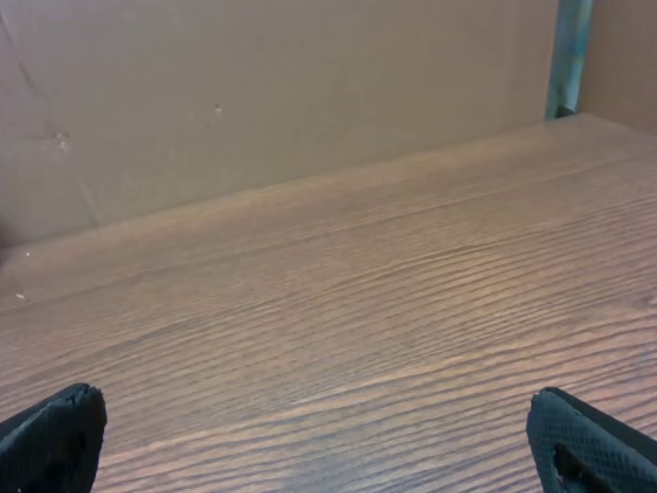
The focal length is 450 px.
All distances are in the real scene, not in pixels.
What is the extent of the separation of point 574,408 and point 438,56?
1.937 feet

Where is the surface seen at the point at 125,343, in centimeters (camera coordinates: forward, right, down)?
(37.2, -17.3, 8.2)

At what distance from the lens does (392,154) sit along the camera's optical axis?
64.1cm

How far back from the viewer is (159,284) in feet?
1.458

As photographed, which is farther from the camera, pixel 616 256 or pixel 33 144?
pixel 33 144

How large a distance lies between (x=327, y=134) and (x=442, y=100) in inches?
6.67

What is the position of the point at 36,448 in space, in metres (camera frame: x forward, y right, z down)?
(0.072, -0.049, 0.034)

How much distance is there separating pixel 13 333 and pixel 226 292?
0.667 ft

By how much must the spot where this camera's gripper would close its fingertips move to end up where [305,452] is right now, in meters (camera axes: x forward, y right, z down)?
(0.170, -0.011, 0.089)

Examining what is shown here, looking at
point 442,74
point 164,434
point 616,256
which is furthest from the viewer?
point 442,74

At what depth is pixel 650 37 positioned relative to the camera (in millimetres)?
548

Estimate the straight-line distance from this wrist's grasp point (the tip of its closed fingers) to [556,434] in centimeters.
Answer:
4.7

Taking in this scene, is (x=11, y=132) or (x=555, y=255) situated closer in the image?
(x=555, y=255)

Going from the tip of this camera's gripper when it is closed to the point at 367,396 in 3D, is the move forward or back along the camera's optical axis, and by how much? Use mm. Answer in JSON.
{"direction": "forward", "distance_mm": 199}

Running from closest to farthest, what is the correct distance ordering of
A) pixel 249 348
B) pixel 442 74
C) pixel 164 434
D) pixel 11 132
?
1. pixel 164 434
2. pixel 249 348
3. pixel 11 132
4. pixel 442 74

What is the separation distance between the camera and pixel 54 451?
0.253 feet

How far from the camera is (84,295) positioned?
44.7 cm

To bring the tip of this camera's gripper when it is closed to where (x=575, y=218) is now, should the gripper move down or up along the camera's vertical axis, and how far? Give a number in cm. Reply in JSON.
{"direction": "up", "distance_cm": 6.2}

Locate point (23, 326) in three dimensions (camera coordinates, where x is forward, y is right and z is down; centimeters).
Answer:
(41.5, -29.1, 7.6)

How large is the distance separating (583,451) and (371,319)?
281mm

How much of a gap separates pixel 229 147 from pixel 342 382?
38.1 cm

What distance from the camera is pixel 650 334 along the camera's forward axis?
1.002 feet

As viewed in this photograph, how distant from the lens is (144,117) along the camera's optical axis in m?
0.538

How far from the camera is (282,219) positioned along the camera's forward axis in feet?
1.719

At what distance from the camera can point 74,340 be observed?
0.385 m

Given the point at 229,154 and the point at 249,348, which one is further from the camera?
the point at 229,154

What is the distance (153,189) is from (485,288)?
1.424 ft
